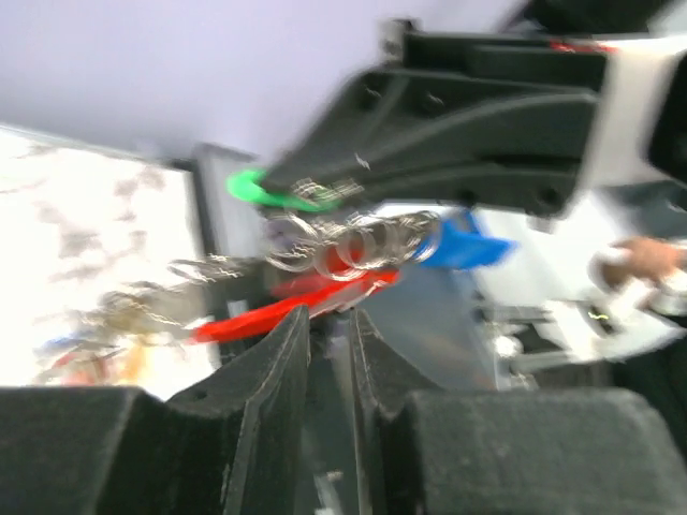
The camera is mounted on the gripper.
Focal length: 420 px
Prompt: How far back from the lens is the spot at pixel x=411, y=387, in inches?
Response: 3.1 in.

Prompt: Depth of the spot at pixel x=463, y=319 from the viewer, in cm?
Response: 80.2 cm.

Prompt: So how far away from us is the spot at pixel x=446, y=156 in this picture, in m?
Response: 0.154 m.

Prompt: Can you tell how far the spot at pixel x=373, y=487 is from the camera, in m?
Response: 0.060 m.

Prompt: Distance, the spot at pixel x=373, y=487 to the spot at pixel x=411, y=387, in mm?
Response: 22 mm.

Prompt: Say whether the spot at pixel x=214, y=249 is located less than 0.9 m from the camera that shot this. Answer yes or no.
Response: Yes.

